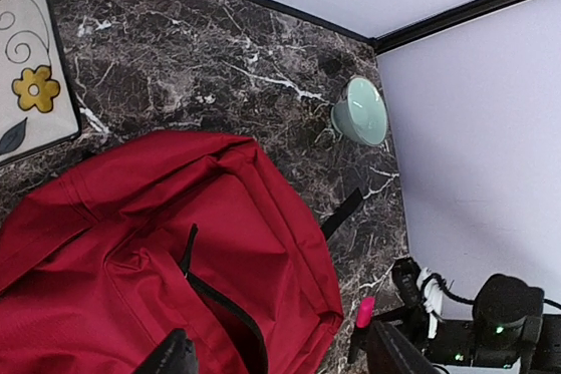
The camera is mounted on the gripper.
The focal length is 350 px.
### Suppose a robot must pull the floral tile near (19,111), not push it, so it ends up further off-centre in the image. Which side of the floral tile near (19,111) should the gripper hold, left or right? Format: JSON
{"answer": "left"}

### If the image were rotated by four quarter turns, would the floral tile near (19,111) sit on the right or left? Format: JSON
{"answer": "left"}

